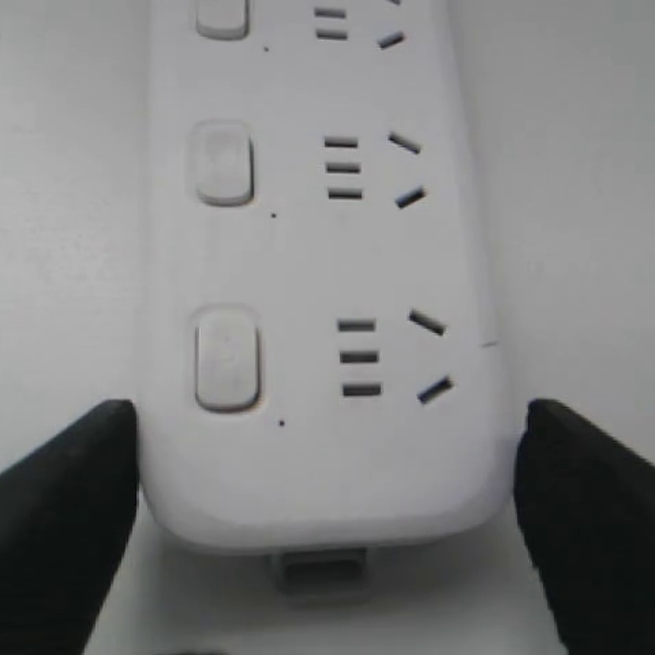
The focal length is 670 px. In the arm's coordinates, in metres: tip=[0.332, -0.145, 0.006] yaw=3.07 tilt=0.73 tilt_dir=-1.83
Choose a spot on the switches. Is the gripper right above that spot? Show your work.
Switches: at (228, 359)
Spot straight below the gripper: (335, 476)
Offset right in the image ≈ -0.020 m
Offset up in the image ≈ 0.021 m
Image right, in the arm's axes = (cos(yaw), sin(yaw)) = (cos(3.07), sin(3.07)) = (-0.997, 0.072)
Image up, in the arm's axes = (-sin(yaw), cos(yaw)) = (-0.072, -0.997)
Move = offset right · image right + offset up · image up = -0.020 · (-0.997, 0.072) + 0.021 · (-0.072, -0.997) = (0.018, -0.022) m
Target = tip + move = (0.332, -0.145) + (0.018, -0.022) = (0.350, -0.167) m
Distance to move = √(0.018² + (-0.022)²) = 0.028 m
Lined up (within 0.02 m)? 0.028 ≥ 0.02, so no
